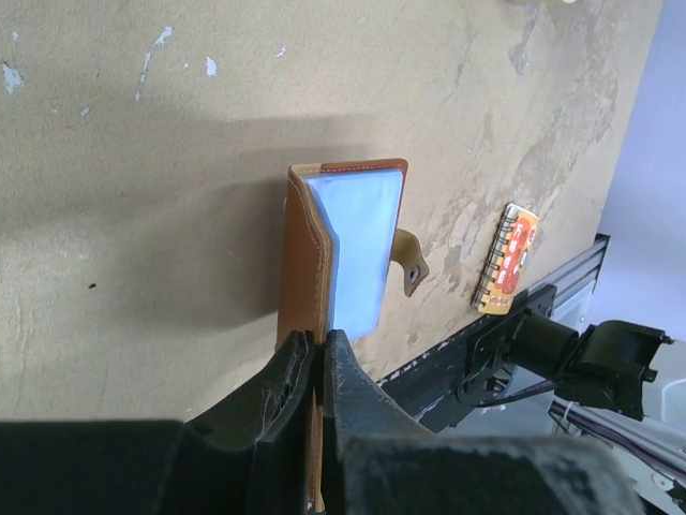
- Which one is closer to the lens, pixel (375,69) or pixel (615,368), in this image?
- In this photo, of pixel (375,69) and pixel (615,368), the one closer to the camera is pixel (375,69).
- Tell me if pixel (393,303) is beyond 60 centimeters from the camera. Write 1 for yes and 0 for no.
- 0
- Range to pixel (79,324)?
- In camera coordinates, pixel (79,324) has a depth of 18.6 centimeters.
- Tell me the distance between the camera and pixel (27,193).
- The distance between the lens and pixel (27,193) is 15.8 centimeters.
